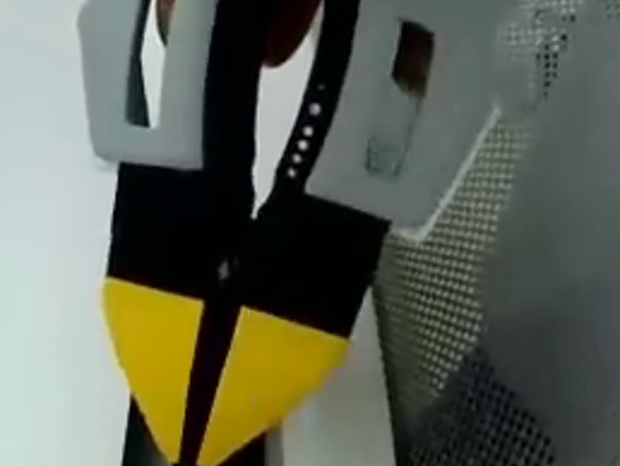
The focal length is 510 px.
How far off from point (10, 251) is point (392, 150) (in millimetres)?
156

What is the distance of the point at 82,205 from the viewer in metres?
0.20

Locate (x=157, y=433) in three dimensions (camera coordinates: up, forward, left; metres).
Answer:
(-0.045, 0.105, 0.033)

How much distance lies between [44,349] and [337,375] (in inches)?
3.80

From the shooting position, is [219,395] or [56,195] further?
[56,195]

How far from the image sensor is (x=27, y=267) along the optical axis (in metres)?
0.17

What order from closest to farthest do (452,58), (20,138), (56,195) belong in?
(452,58) → (56,195) → (20,138)

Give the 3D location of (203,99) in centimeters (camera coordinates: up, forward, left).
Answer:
(2.3, 8.3, 1.8)

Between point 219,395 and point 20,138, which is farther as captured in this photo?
point 20,138

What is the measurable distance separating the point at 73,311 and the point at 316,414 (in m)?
0.09

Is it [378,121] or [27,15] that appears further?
[27,15]

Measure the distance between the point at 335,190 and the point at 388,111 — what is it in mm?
17

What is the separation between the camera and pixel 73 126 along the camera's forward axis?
23.6 cm

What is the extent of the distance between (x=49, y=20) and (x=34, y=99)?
0.438ft

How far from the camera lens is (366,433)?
146mm

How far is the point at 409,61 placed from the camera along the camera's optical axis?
8.6 cm

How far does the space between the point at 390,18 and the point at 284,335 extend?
0.199ft

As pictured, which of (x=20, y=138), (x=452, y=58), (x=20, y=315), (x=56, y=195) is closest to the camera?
(x=452, y=58)

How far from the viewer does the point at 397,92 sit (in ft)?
0.28

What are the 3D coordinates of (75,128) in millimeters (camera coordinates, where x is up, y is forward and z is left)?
(55, 235, 117)

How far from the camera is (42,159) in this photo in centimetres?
21.4

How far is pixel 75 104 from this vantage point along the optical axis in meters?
0.25

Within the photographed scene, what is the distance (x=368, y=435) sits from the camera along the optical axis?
0.15m
